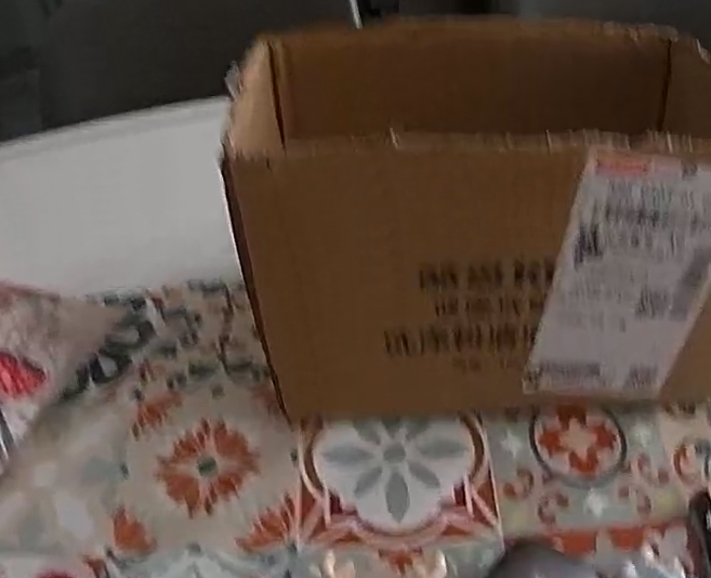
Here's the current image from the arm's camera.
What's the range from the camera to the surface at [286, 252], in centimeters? 25.9cm.
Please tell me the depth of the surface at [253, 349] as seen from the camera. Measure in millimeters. 380mm.
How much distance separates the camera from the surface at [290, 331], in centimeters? 28.7cm.
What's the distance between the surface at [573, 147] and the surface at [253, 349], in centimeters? 22.3cm.
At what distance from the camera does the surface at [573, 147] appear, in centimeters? 22.7cm.
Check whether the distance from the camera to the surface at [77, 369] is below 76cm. Yes.
